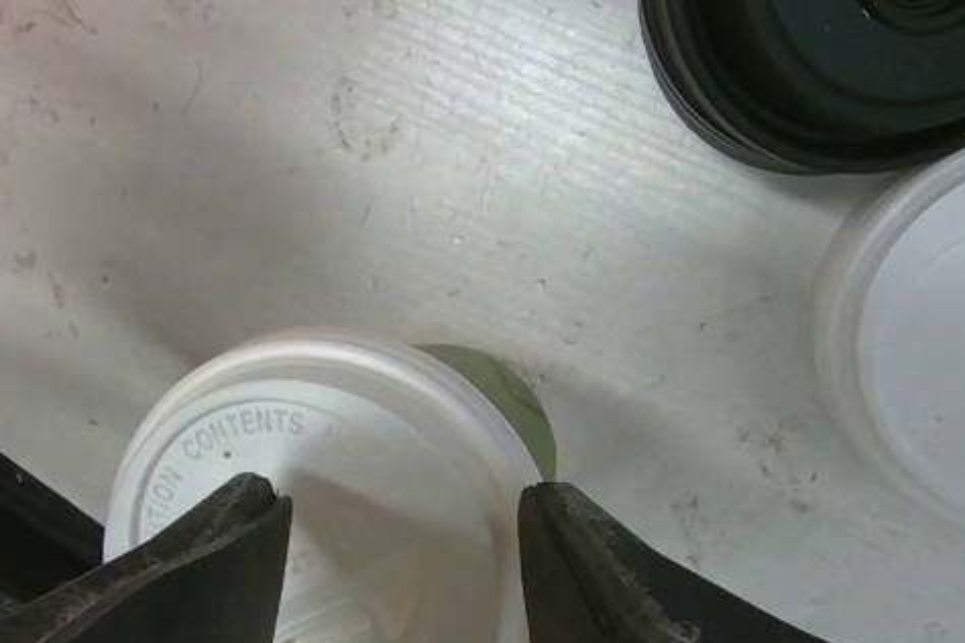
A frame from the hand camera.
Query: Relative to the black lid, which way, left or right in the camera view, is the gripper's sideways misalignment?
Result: Left.
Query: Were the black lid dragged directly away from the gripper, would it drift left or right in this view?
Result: Right.
